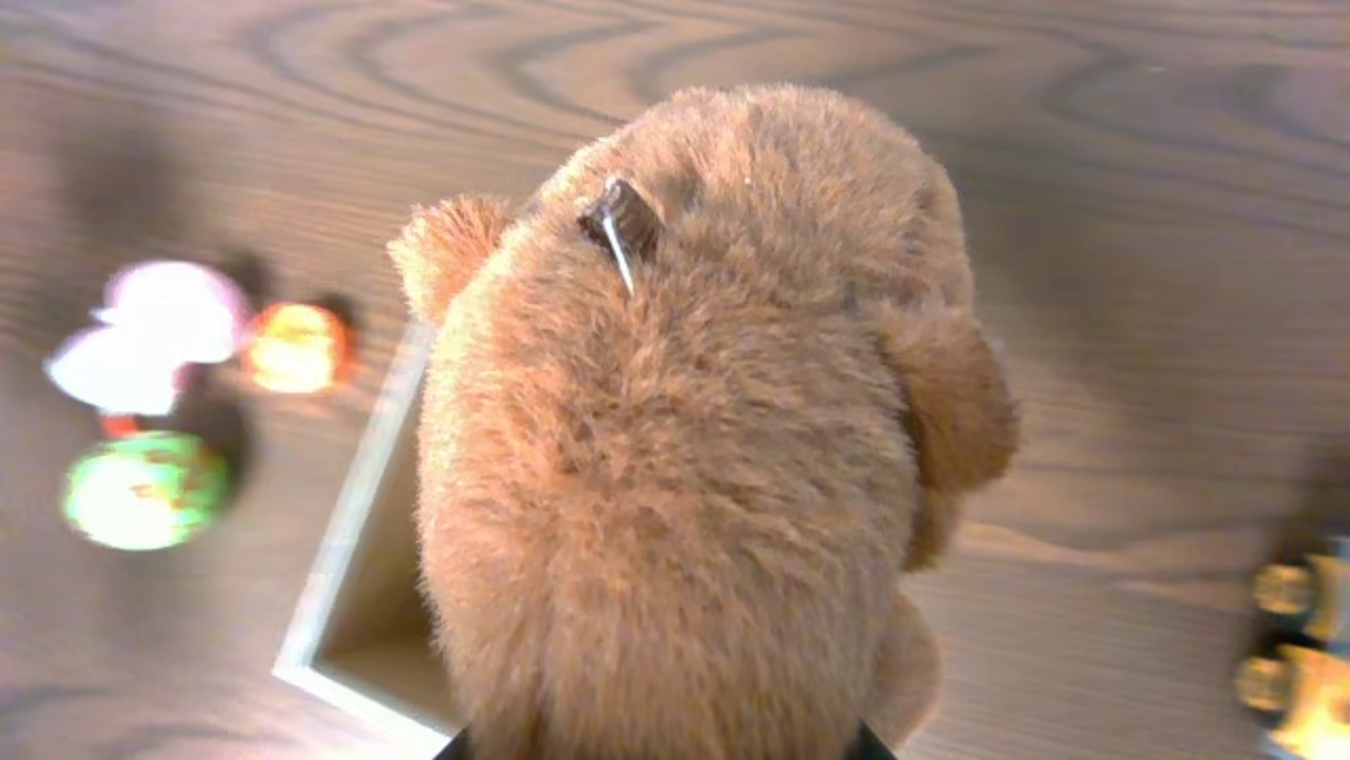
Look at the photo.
Operator: Exceeds 0.032 m in width: the orange spoked round toy at pixel 298,349? Reply YES or NO.
Robot: YES
Operator: How far from the ball at pixel 148,484 is the orange spoked round toy at pixel 298,349? I need it in metres. Just the number.
Robot: 0.104
